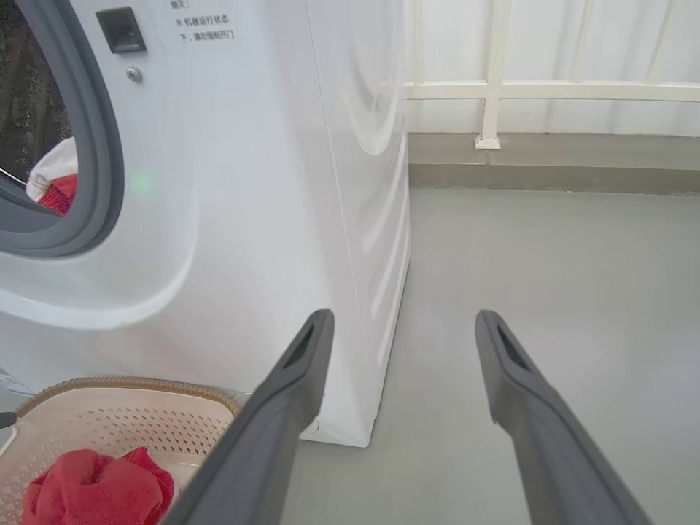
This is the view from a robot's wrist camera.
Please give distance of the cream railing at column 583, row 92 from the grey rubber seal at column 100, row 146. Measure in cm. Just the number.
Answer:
98.9
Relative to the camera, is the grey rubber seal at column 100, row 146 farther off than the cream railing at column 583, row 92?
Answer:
No
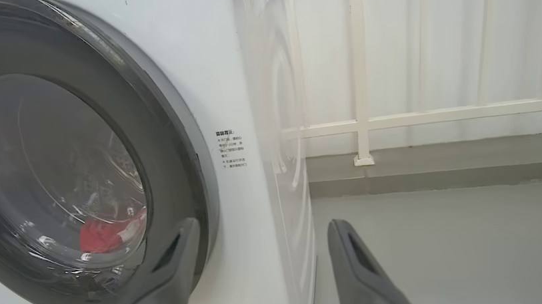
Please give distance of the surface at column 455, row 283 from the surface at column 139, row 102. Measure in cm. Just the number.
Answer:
76.7
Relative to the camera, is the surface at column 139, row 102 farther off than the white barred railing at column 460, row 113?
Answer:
No
